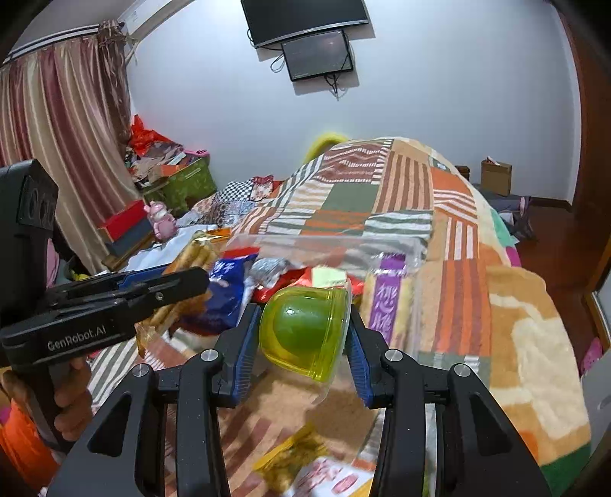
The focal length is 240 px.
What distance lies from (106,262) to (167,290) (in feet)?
4.201

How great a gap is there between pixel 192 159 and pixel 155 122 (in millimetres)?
615

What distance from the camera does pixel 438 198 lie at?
402 millimetres

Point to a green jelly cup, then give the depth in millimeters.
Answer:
(304, 333), 93 millimeters

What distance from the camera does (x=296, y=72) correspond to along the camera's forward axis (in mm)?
1118

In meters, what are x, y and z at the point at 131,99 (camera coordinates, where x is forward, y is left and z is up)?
(1.450, 1.579, 1.460)

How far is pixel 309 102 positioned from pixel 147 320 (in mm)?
1557

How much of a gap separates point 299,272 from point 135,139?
217.8cm

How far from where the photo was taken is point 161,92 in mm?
1396

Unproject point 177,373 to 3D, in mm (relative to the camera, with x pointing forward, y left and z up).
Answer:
(68, 43, -42)

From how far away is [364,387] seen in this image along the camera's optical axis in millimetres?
68

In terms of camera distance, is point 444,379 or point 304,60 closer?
point 444,379

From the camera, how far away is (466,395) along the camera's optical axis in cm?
4.9

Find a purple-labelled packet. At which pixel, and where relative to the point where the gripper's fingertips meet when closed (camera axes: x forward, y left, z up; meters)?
(386, 306), offset (0.056, -0.072, -0.008)

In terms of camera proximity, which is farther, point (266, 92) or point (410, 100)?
point (266, 92)

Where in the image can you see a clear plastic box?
(336, 245)

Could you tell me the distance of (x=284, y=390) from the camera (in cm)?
20.1

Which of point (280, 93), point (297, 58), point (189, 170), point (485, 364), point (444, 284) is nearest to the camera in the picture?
point (485, 364)

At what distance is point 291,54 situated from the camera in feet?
3.425

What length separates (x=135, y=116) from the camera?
1536mm
